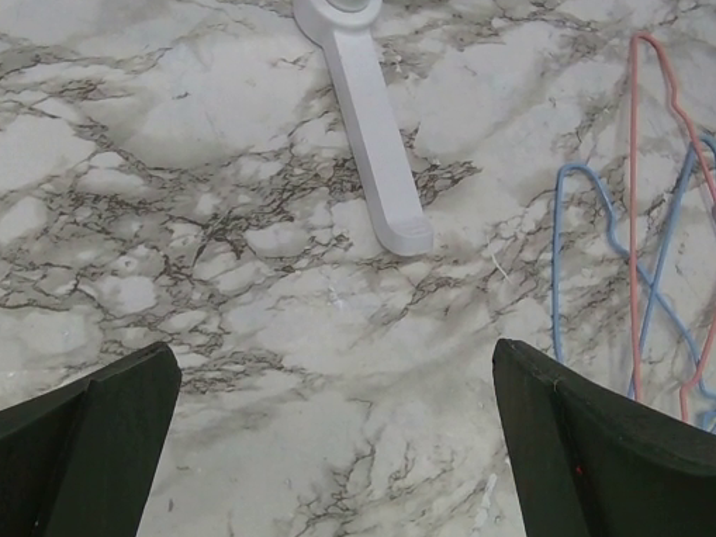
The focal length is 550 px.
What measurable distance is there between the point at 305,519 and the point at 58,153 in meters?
0.25

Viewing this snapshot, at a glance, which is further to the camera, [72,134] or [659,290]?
[659,290]

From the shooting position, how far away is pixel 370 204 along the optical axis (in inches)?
14.49

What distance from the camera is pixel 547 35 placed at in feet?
1.55

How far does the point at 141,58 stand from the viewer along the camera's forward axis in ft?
1.13

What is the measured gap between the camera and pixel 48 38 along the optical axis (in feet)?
1.08

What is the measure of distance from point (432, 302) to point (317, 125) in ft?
0.47

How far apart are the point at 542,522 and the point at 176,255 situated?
26.4 cm

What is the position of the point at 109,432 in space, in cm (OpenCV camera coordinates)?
(-4.9, 3.2, 10.6)

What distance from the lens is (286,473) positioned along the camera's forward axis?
0.32m

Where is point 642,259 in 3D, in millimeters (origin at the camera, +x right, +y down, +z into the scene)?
(234, -7, 451)

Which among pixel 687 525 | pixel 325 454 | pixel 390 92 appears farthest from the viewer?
pixel 390 92

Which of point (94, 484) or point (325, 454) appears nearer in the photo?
point (94, 484)

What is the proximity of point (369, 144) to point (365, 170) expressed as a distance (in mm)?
17

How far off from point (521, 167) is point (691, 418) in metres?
0.24

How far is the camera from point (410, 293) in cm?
37.1

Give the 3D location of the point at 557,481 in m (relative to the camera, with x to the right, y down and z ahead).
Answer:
(0.038, 0.040, 0.102)

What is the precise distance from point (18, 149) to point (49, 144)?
0.052 ft

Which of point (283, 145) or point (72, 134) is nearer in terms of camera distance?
point (72, 134)

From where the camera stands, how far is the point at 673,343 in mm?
441

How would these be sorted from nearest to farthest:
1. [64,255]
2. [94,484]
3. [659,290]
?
1. [94,484]
2. [64,255]
3. [659,290]

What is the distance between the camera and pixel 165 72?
34.9 cm

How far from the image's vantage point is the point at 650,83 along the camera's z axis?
50.5 centimetres
